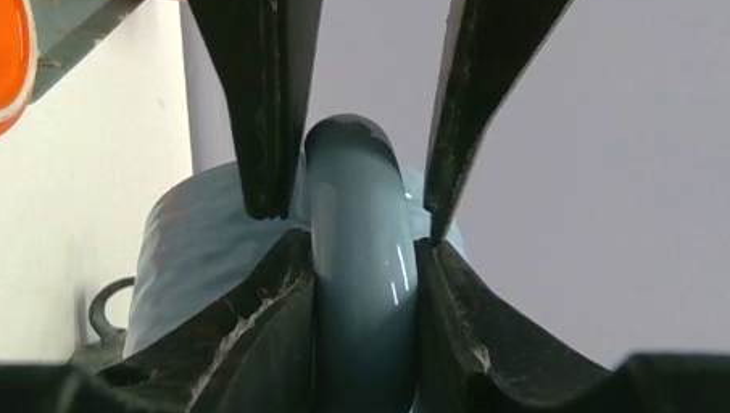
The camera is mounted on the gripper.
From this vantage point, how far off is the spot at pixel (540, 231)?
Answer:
731 millimeters.
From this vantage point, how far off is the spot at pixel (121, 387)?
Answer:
67 millimeters.
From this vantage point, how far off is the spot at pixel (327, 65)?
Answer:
736 millimeters.
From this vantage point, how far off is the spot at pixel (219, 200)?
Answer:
166 millimeters.
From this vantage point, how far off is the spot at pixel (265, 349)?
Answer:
84 millimeters.
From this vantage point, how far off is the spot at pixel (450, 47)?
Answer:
120 millimeters.
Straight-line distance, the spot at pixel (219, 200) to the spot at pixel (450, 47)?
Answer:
73 millimeters.
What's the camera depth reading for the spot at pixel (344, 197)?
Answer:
119 millimeters.
